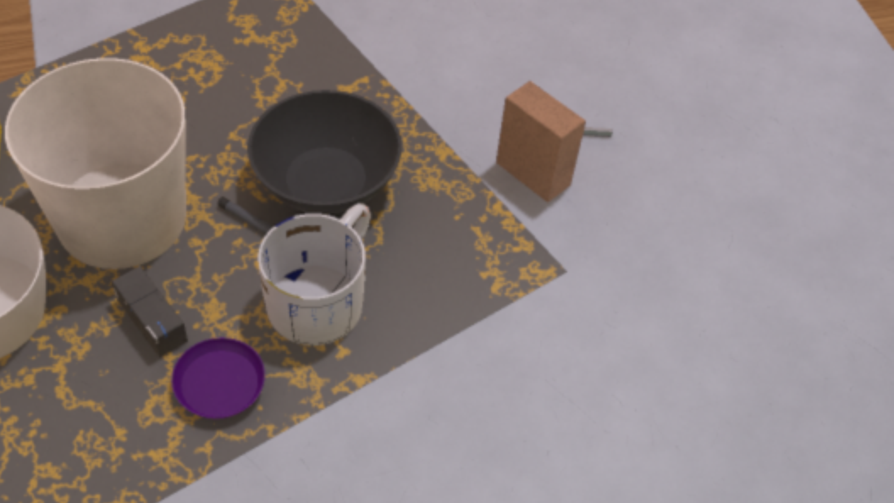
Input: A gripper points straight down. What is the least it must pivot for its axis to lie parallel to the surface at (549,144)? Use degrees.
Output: 0°
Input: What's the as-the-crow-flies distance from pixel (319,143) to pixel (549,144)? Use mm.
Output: 195 mm
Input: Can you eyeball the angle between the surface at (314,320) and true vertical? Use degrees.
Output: 1°
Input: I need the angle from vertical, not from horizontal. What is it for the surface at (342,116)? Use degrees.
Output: 30°
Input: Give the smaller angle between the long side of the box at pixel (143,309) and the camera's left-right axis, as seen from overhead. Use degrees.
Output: 51°
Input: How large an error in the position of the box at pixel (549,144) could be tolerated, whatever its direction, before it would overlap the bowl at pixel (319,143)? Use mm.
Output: 81 mm
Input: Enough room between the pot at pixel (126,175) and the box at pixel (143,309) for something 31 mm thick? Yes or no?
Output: no
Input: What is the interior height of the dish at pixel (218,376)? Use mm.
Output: 9 mm
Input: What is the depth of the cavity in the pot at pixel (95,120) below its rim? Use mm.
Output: 103 mm
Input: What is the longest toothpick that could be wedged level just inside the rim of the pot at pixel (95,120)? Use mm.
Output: 126 mm
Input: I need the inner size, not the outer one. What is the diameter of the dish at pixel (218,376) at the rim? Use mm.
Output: 65 mm
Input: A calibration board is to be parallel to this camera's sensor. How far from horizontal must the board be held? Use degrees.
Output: 38°
